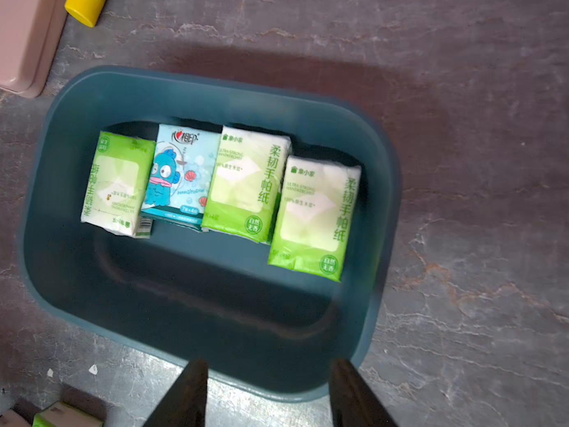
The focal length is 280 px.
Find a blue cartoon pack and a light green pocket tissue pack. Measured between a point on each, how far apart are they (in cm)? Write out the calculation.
Blue cartoon pack: pixel (186, 149), depth: about 21.3 cm
Light green pocket tissue pack: pixel (320, 183), depth: about 19.1 cm
Gap in the image plane: about 10.3 cm
Depth gap = 21.3 - 19.1 = 2.2 cm
Distance = sqrt(gap in the image plane^2 + depth gap^2) = sqrt(10.3^2 + 2.2^2) = 10.5 cm
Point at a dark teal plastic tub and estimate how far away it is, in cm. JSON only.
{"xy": [186, 294], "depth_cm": 23.4}
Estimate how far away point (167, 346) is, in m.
0.178
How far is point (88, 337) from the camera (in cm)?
25.7
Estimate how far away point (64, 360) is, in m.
0.261
